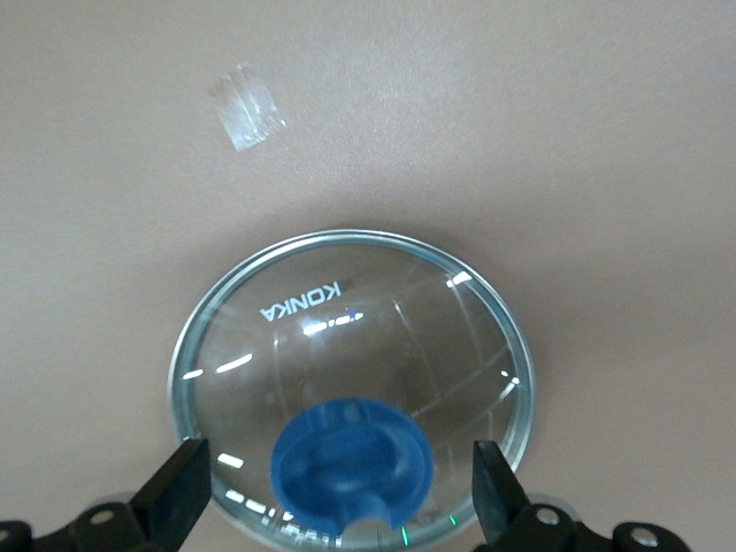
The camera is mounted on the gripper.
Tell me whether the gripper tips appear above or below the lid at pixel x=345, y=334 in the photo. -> below
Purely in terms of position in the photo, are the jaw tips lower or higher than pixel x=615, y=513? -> higher
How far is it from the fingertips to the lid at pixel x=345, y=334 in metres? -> ~0.061m
